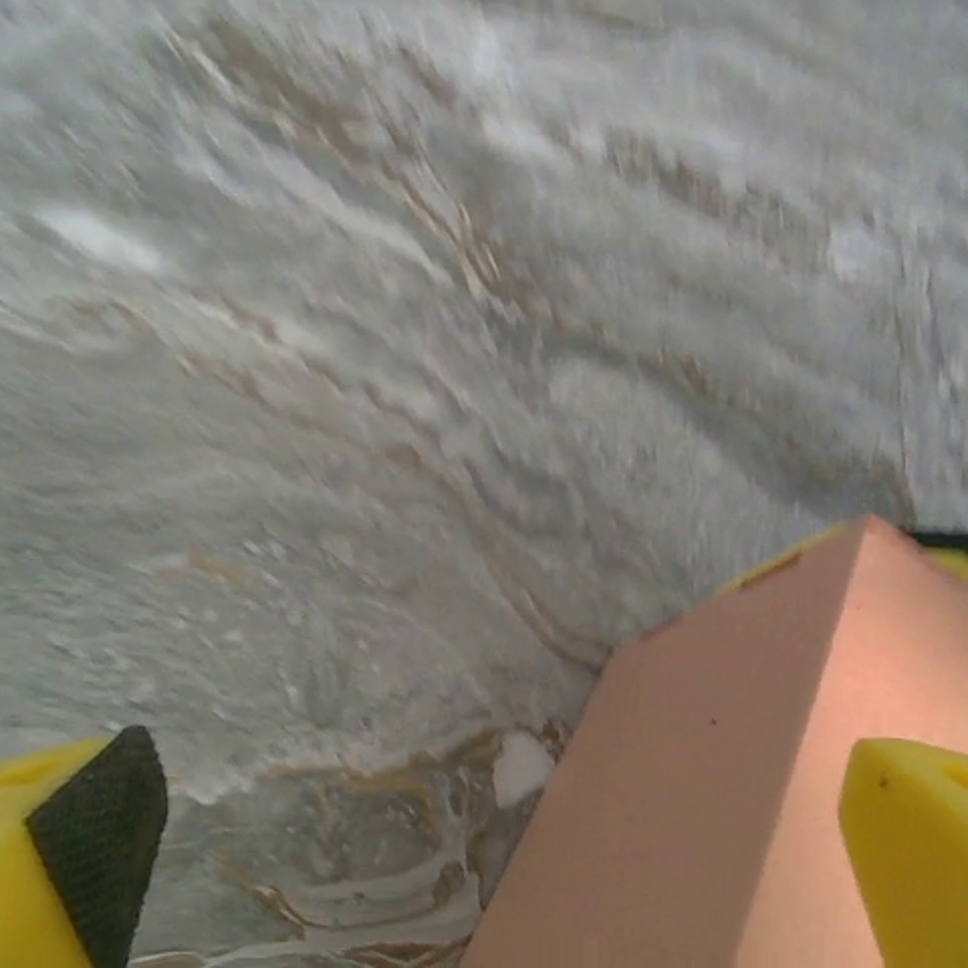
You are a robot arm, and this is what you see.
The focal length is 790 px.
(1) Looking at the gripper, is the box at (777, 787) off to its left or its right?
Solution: right
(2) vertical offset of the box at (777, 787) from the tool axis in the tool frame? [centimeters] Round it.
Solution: down: 2
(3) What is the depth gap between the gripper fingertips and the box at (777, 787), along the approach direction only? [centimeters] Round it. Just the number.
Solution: 2
